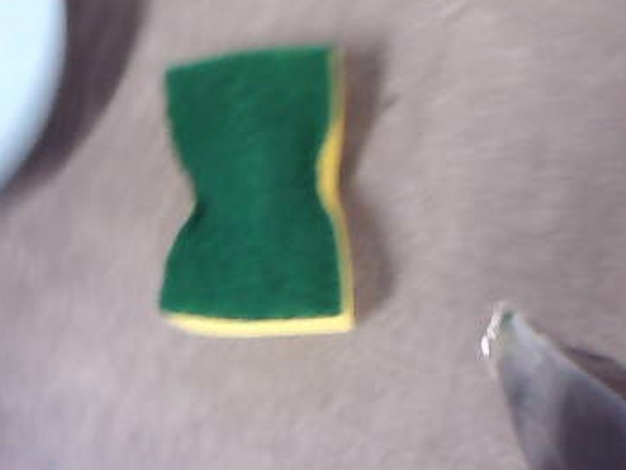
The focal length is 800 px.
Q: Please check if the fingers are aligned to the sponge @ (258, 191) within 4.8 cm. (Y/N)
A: Y.
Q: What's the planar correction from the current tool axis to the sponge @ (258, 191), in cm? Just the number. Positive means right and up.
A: 1.0, -3.6
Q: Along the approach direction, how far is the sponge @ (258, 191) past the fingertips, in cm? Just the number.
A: 14.4
